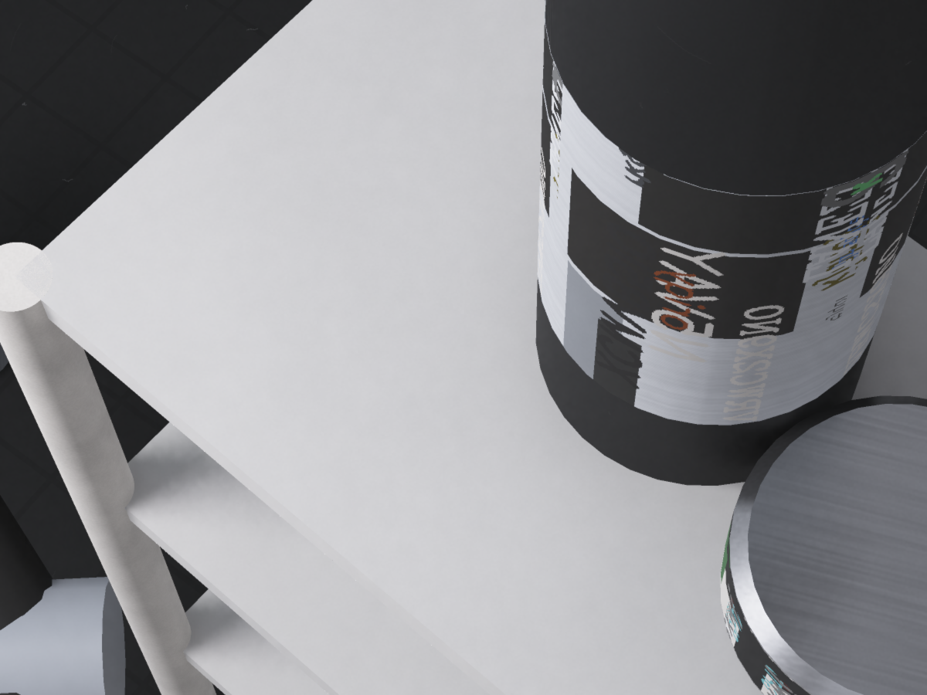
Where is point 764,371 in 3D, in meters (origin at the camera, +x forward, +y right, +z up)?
(0.539, 0.070, -0.006)

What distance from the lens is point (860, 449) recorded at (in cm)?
56.8

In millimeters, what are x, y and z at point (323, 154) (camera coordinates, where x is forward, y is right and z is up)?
(646, -39, 54)

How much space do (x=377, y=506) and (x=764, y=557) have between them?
0.105 metres

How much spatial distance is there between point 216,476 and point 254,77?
0.550 ft

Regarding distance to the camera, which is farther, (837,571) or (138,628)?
(138,628)

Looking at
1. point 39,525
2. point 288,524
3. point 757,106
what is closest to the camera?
point 757,106

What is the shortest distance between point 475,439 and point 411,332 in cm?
3.6

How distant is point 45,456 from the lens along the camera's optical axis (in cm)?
129.3

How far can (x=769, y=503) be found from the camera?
562 millimetres

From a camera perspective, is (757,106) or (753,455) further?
(753,455)

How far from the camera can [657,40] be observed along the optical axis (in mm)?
424

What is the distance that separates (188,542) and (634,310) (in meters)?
0.281

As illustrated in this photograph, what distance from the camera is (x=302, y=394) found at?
2.017 feet

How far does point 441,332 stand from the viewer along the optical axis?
0.622m

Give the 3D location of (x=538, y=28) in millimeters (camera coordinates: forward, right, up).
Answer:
(663, 22, 91)

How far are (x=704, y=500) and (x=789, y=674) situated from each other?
0.067 m

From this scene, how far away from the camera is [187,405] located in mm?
614

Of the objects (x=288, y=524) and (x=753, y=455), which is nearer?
(x=753, y=455)

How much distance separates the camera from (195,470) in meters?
0.773

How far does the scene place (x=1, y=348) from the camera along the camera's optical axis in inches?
51.03

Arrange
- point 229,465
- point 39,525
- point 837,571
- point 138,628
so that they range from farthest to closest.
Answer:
point 39,525
point 138,628
point 229,465
point 837,571

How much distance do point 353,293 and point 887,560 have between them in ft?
0.537
